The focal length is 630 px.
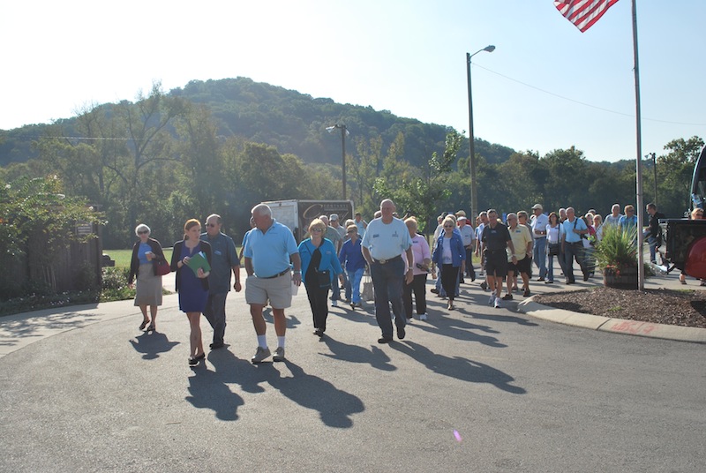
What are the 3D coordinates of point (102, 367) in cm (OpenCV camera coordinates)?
(-309, 162, 779)

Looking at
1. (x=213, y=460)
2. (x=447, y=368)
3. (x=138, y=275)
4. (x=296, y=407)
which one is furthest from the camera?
(x=138, y=275)

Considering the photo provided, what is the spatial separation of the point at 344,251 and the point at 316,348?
13.8ft

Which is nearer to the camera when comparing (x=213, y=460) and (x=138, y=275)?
(x=213, y=460)

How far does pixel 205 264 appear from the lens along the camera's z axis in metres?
7.77

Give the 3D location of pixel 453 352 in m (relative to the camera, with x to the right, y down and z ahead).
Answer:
(1.27, 1.47, 7.99)

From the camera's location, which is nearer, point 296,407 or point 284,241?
point 296,407

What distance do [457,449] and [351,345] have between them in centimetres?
431

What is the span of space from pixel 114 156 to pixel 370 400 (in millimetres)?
70901

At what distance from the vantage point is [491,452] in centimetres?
443

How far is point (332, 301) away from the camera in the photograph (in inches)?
520

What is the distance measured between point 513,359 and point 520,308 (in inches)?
168

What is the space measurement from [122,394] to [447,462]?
144 inches

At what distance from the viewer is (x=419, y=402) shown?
225 inches

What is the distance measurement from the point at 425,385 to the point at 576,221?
1059 centimetres

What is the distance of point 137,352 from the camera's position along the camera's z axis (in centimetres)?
871

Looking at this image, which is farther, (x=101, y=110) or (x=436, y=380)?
(x=101, y=110)

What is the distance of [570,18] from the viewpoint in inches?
435

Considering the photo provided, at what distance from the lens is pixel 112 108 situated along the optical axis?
229 ft

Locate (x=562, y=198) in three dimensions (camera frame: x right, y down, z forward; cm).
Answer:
(2462, -441, 7406)

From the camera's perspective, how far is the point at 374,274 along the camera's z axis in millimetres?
8953

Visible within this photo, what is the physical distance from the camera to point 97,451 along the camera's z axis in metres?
4.72

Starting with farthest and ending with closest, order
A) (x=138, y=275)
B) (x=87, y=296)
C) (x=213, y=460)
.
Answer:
(x=87, y=296) > (x=138, y=275) > (x=213, y=460)
